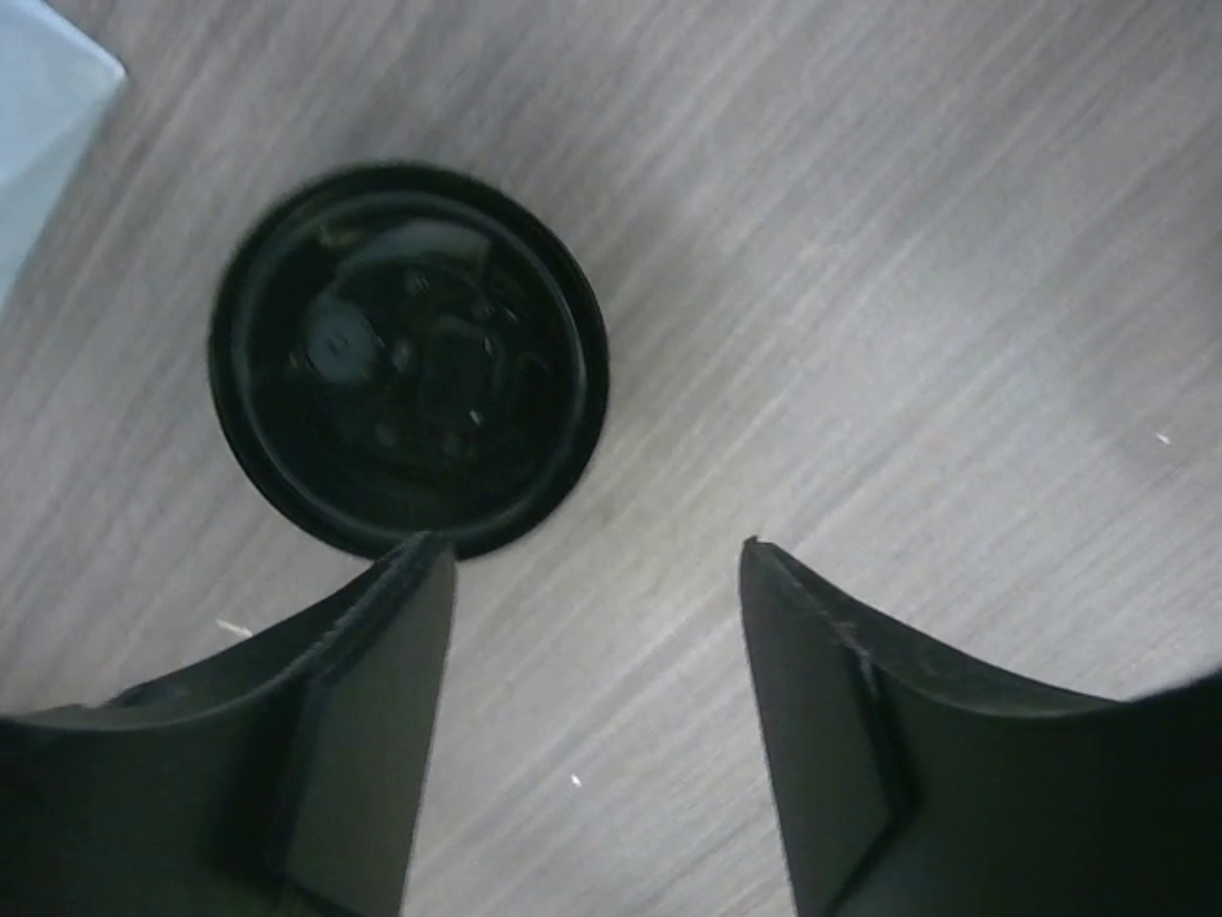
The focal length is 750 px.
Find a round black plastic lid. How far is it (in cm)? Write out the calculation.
Position in the image: (409, 342)
Endpoints: (210, 356), (605, 364)
Size in pixels = sqrt((605 - 210)^2 + (364 - 356)^2) = 395 px
Physical size ≈ 9.4 cm
Depth = focal length * physical size / size in pixels = 750 * 9.4 / 395 = 17.8 cm
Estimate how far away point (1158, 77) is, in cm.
17.3
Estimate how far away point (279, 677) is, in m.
0.079
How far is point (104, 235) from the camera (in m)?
0.190
